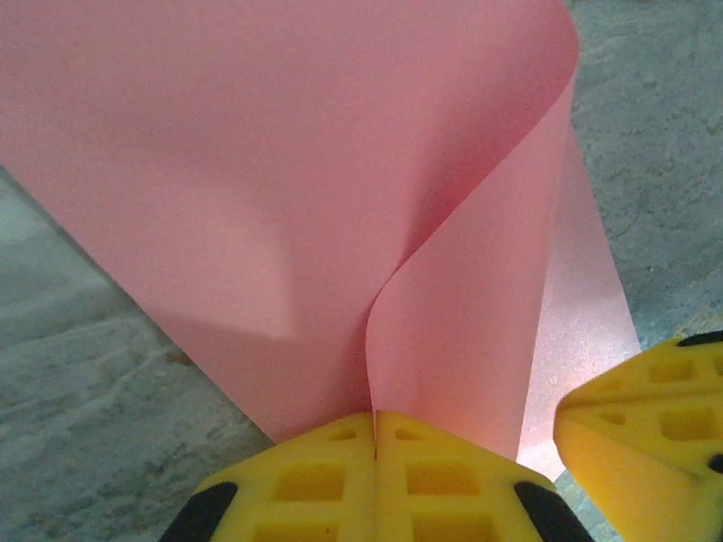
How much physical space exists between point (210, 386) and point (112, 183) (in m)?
0.04

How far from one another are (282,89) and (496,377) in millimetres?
80

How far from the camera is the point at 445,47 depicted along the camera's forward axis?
0.08 m

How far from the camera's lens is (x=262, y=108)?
0.231ft

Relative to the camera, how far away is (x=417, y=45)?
8.0 cm

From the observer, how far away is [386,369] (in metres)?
0.09

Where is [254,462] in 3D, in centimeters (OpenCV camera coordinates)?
(-1.8, 3.0, 7.0)

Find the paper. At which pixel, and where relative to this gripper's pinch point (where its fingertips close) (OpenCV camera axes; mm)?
(282, 169), offset (-15, -52, -19)

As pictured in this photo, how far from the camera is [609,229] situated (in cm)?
11.8

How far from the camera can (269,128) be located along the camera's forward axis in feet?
0.23

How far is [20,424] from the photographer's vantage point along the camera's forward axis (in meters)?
0.06

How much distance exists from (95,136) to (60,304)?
0.03m

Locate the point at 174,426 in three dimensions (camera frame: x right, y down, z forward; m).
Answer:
(-0.033, 0.026, 0.075)

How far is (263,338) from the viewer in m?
0.08

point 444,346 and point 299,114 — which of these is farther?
point 444,346

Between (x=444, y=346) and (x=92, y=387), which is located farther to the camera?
(x=444, y=346)

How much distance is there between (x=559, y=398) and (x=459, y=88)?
8.8 centimetres
